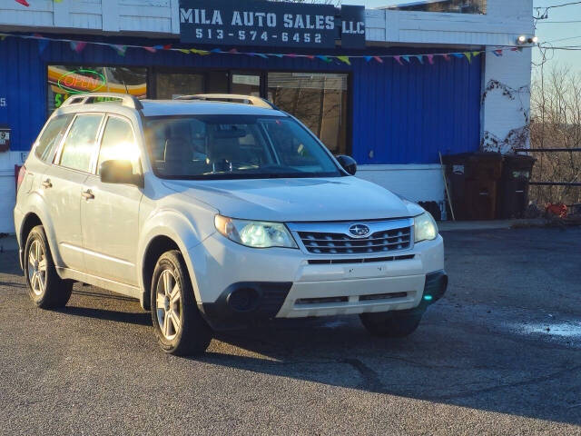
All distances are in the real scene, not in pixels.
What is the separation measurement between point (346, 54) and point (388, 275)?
429 inches

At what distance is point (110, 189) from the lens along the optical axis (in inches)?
288

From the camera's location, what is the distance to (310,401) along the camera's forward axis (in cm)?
546

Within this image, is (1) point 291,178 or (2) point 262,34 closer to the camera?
(1) point 291,178

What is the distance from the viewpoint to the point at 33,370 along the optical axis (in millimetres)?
6207

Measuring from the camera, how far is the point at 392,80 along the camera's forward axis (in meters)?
17.2

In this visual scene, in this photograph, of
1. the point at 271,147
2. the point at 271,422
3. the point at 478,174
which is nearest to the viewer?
the point at 271,422

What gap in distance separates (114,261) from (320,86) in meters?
10.1

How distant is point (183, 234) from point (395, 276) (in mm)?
1432

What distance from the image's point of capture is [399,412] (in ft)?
17.1

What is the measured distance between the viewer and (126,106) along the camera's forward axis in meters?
7.64

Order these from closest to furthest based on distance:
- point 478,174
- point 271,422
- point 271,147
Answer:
point 271,422 < point 271,147 < point 478,174

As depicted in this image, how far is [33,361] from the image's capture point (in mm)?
6430

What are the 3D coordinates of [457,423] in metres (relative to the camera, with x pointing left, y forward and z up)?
(-0.89, 5.03, -1.09)

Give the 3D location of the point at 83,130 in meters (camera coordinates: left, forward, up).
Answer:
(1.79, 8.16, 0.76)

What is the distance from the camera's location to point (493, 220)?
16938mm

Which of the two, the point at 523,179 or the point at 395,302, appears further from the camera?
the point at 523,179

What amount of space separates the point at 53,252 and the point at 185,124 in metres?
1.74

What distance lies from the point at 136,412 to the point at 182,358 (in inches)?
49.3

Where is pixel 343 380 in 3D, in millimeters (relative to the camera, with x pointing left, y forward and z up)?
(-333, 5938, -1017)

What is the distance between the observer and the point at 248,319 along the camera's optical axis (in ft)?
20.0

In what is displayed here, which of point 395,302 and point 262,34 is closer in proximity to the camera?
point 395,302

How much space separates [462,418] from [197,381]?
5.51 feet
